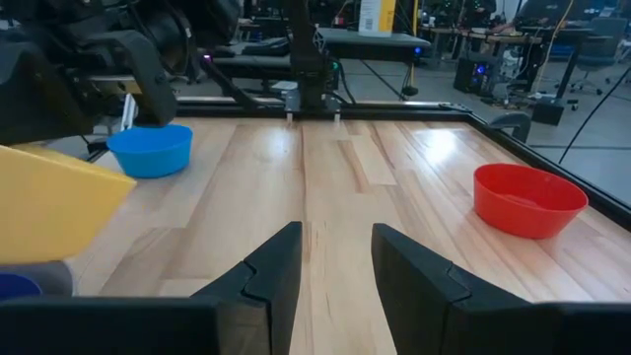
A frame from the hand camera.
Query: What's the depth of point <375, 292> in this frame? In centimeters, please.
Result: 29.0
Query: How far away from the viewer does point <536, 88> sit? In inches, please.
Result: 153.2
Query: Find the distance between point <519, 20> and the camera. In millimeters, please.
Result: 3803
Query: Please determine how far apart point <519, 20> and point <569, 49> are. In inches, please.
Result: 26.2
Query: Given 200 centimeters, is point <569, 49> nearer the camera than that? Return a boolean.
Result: False
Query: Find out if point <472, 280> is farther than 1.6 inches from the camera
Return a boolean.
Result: True
